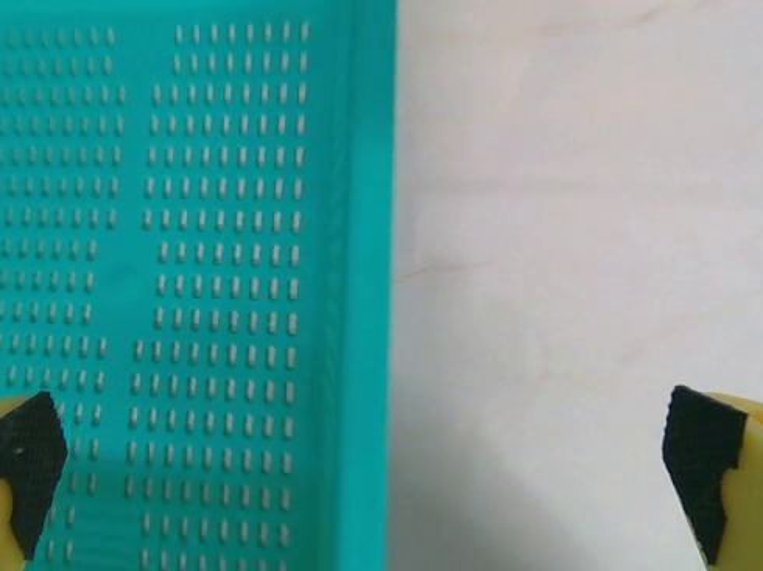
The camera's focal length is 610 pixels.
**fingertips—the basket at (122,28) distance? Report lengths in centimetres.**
Roughly 26.6 centimetres.

